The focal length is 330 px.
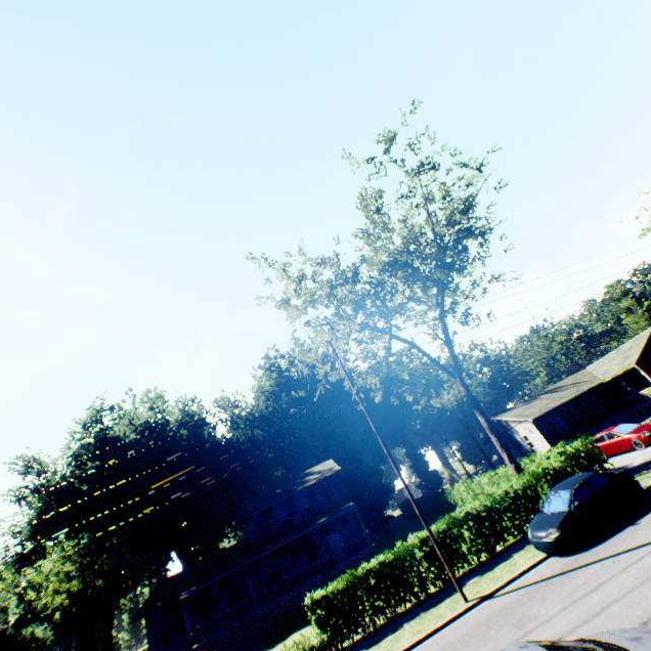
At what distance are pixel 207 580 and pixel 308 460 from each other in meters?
39.8

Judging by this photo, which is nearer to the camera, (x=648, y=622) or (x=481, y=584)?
(x=648, y=622)

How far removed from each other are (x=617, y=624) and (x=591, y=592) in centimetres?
194

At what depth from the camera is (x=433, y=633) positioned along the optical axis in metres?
11.2

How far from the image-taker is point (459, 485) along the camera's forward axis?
35163 mm

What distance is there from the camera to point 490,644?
8878 mm

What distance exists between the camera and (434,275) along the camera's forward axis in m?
24.4

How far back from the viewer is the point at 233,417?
5894cm

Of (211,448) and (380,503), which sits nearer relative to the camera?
(211,448)

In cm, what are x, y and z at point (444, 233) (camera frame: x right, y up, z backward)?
(833, 637, -2290)

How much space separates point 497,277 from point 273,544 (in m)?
28.2

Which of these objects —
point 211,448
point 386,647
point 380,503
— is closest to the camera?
point 386,647

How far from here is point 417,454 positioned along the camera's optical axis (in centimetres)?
7240

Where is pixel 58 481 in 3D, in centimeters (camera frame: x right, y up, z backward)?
(-4030, -2366, -4946)

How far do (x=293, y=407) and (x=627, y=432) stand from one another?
4416 cm

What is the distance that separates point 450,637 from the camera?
10.4 meters

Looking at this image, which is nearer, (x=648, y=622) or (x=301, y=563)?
(x=648, y=622)

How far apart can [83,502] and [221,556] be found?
2397 cm

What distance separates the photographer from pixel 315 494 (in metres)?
38.2

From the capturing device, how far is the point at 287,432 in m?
56.0

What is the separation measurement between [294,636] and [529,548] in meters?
16.1

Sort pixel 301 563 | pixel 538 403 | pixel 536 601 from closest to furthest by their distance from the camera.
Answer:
pixel 536 601
pixel 301 563
pixel 538 403

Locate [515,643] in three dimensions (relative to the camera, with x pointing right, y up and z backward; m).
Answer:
(3.04, -5.10, -5.24)
